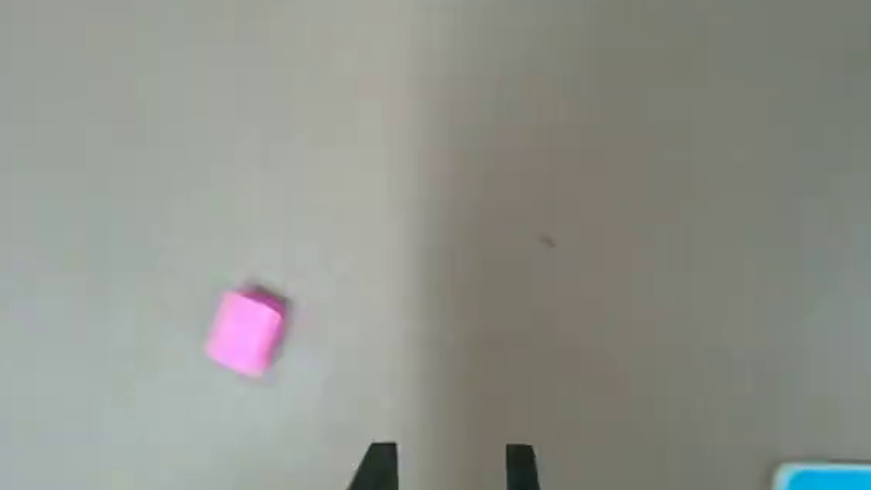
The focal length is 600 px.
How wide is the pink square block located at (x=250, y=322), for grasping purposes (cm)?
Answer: 3.1 cm.
